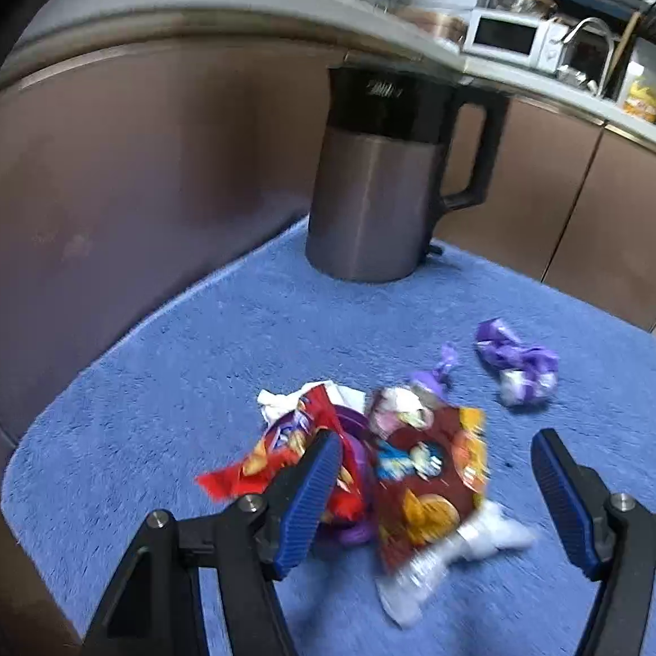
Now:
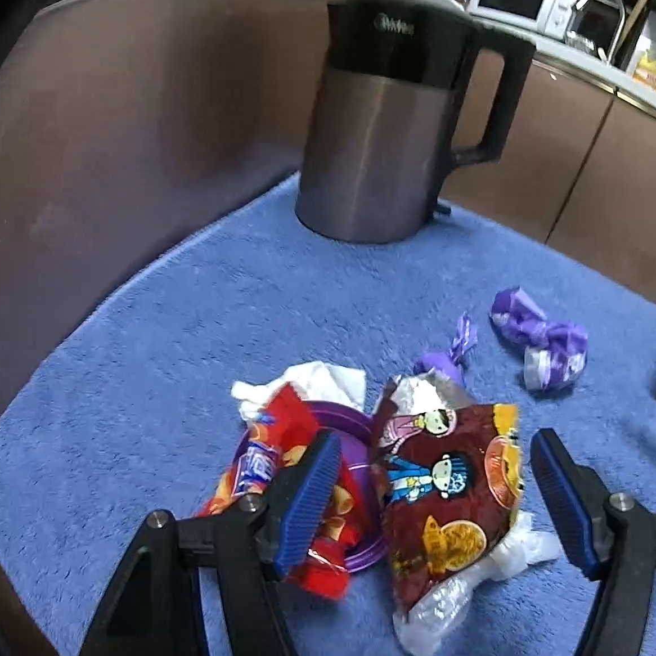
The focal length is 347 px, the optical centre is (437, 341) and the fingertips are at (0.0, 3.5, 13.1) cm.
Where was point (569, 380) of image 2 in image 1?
[542, 396]
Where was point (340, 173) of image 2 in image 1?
[343, 221]
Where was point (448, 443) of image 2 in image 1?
[426, 436]
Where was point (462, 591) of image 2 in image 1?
[438, 565]
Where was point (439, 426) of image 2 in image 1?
[419, 422]
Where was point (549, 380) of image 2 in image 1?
[524, 396]
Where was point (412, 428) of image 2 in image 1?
[397, 422]
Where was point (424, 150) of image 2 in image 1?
[416, 199]
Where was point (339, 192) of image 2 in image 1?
[342, 238]
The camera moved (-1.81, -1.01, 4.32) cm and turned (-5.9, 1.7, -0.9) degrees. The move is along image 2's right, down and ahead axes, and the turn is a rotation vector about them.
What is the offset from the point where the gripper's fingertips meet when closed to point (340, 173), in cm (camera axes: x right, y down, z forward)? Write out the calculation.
In image 1: (343, 221)
Lens distortion: too large to triangulate
Estimated depth ≈ 28.0 cm
Right of the camera ≈ -8.8 cm
Down from the camera ≈ -15.3 cm
Offset = (right, down, depth) − fingertips = (-8.8, -15.3, 28.0) − (0.0, 3.5, 13.1) = (-8.8, -18.8, 14.9) cm
Is that point where the fingertips would close? no
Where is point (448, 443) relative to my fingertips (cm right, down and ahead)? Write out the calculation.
In image 1: (426, 436)
Lens distortion: small
Without the rotation = (426, 436) rotated by (5.9, -1.7, 0.9) degrees = (415, 398)
Disparity in y = 398 − 443 = -45 px
Pixels from centre = 398 − 341 = 57 px
Depth = (focal length × move down − pixels from centre × move ahead) ÷ disparity = (347 × (-1.01) − 57 × 4.32) ÷ (-45) = (-350.47 − 246.24) ÷ (-45) = -596.71 ÷ (-45) = 13.3 cm
Right of the camera = (x − centre x) × depth ÷ focal length = (448 − 437) × 13.3 ÷ 347 = 0.4 cm
Down from the camera = (y − centre y) × depth ÷ focal length = (443 − 341) × 13.3 ÷ 347 = 3.9 cm
Offset = (right, down, depth) − fingertips = (0.4, 3.9, 13.3) − (0.0, 3.5, 13.1) = (0.4, 0.4, 0.2) cm
Is that point where the fingertips would close? yes
